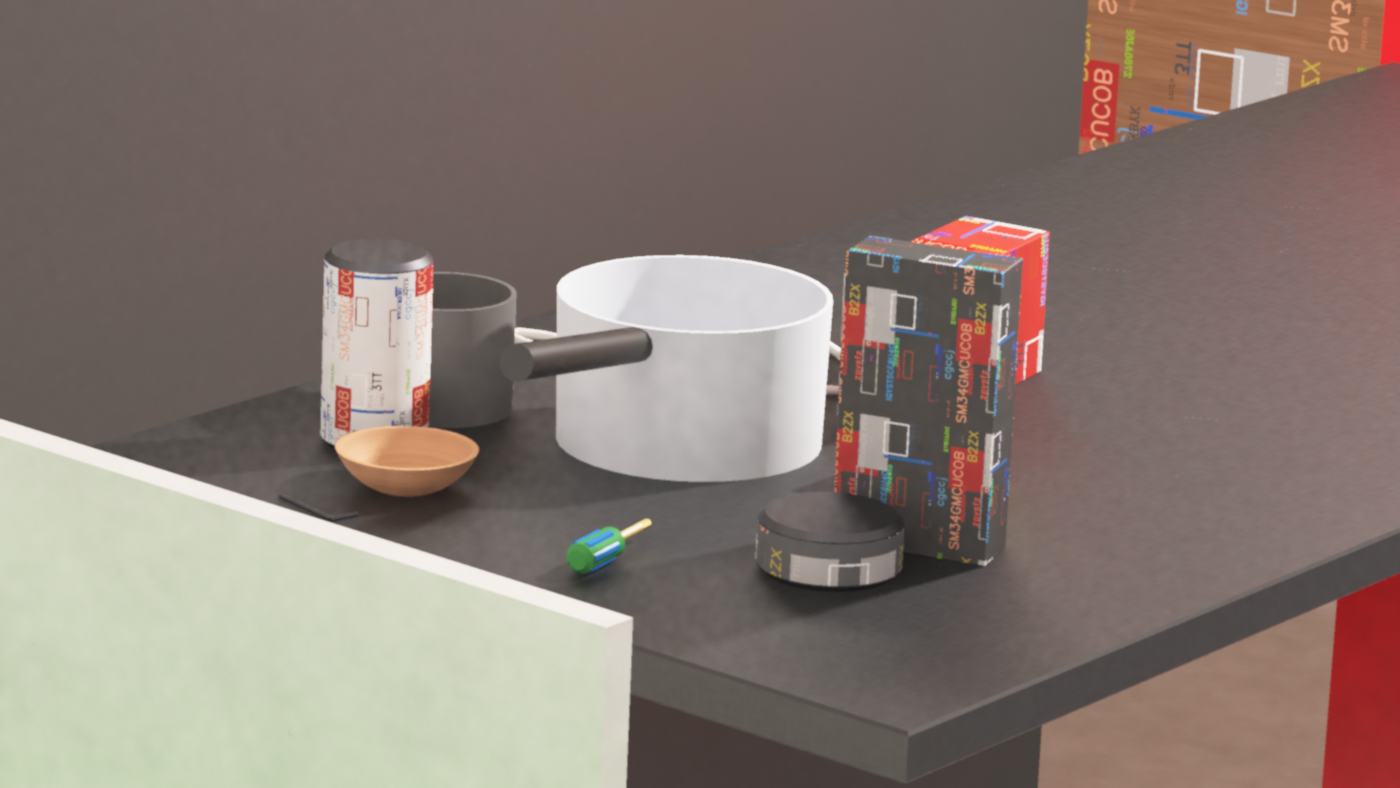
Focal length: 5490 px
The vector from the pot near <686, 378> to pixel <592, 250> has a length of 3 ft.
The screwdriver near <600, 547> has a depth from the camera of 10 ft.
Taking depth into account, pixel <98, 112> and the can near <829, 541> are 3 ft apart.
Looking through the camera, pixel <349, 457> is about 11 ft away.
In the comparison between pixel <852, 239> and the can near <829, 541>, the closer to the camera is the can near <829, 541>.
